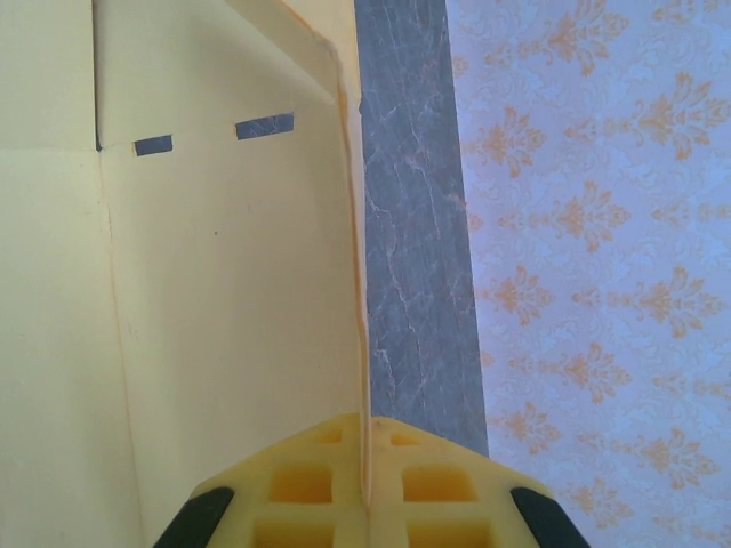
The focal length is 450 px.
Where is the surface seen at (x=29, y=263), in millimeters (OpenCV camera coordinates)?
(-102, -2, 132)

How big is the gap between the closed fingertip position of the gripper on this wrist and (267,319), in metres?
0.09

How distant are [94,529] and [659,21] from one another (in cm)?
42.6

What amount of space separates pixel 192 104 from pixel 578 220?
328 mm

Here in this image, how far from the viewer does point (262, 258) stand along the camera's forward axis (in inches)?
6.54

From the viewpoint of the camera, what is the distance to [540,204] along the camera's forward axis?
1.284 ft

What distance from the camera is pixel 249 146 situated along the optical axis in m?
0.16

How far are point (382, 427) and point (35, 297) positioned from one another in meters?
0.12

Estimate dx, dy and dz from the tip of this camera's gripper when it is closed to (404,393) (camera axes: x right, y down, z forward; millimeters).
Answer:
(25, 54, 230)

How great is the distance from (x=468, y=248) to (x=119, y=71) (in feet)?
1.04

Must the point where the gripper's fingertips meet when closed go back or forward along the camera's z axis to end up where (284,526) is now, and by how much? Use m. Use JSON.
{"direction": "back", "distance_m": 0.035}

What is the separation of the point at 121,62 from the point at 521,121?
324 mm

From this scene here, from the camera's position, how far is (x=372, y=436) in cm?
7.9

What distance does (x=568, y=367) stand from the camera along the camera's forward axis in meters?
0.42

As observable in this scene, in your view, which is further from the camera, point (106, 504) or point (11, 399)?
point (106, 504)

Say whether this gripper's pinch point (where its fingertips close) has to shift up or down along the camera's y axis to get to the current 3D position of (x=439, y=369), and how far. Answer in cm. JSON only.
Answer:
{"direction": "down", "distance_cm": 4.6}

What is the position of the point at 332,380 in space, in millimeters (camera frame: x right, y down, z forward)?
(-14, 43, 172)

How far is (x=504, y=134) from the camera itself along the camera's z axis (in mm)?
392

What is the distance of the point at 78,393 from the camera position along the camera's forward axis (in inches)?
5.61

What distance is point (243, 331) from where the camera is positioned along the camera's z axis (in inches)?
6.52

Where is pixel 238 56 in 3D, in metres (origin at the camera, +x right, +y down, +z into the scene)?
(-0.044, -0.072, 0.149)

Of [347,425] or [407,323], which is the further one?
[407,323]

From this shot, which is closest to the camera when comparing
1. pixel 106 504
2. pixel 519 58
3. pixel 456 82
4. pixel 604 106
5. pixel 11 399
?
pixel 11 399

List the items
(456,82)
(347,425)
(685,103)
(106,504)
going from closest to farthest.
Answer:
(347,425), (106,504), (685,103), (456,82)

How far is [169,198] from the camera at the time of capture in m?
0.15

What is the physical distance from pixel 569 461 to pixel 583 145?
30.5 cm

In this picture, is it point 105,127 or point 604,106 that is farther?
point 604,106
